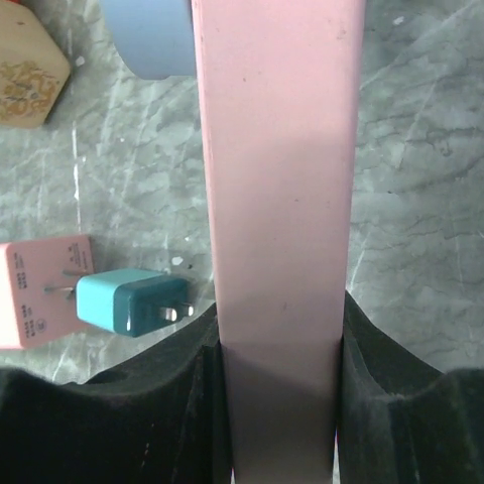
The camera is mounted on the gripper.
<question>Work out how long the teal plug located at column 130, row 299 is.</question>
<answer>2.3 in</answer>
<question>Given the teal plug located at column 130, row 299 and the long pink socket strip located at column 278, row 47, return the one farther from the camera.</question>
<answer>the teal plug</answer>
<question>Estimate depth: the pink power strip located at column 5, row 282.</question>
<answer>9.2 in</answer>
